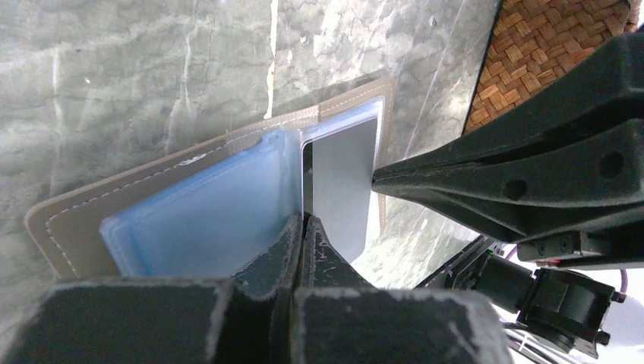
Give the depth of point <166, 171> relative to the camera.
107 millimetres
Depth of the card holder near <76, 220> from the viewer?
93 millimetres
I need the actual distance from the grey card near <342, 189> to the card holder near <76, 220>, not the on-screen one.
113 millimetres
